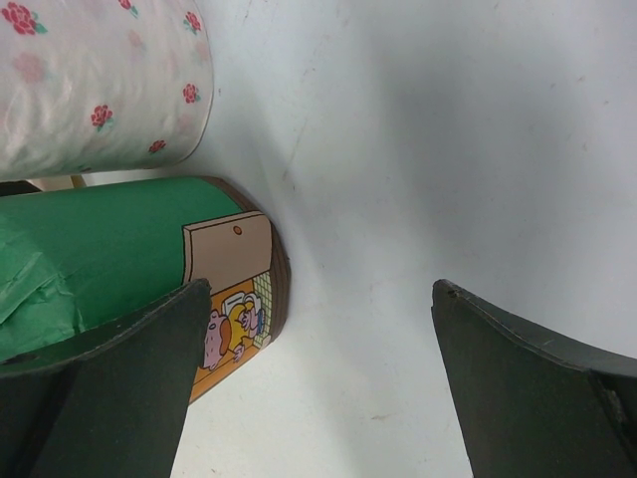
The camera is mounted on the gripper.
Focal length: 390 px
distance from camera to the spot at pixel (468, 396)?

11.2 centimetres.

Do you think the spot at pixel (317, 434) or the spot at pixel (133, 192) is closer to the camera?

The spot at pixel (133, 192).

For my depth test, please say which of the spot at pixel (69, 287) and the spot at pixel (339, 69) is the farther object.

The spot at pixel (339, 69).

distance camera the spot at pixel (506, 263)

15.2 centimetres.

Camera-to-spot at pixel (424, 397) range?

18.4 centimetres.

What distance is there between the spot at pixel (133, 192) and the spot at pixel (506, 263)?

15.3 centimetres.

